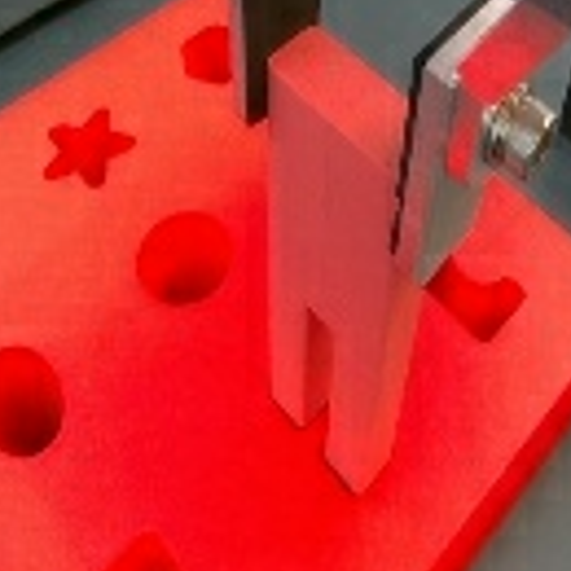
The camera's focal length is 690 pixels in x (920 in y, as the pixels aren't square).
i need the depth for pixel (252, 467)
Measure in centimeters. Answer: roughly 21.3 centimeters
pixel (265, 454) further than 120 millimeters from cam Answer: yes
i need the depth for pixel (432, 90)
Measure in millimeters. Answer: roughly 110 millimeters
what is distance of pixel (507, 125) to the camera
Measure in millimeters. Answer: roughly 104 millimeters
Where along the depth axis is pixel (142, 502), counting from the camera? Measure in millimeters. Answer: roughly 208 millimeters
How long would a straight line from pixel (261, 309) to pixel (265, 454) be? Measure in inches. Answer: roughly 1.7 inches
